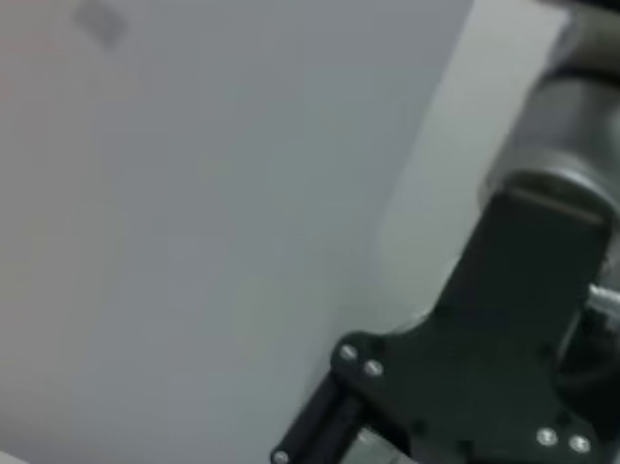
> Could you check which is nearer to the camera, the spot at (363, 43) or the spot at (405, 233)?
The spot at (363, 43).
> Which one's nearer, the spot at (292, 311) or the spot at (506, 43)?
The spot at (292, 311).
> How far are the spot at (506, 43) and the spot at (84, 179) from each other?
176.6 centimetres.
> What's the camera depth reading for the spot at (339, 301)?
80.7 centimetres.
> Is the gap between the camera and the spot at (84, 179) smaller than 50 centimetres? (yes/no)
No.
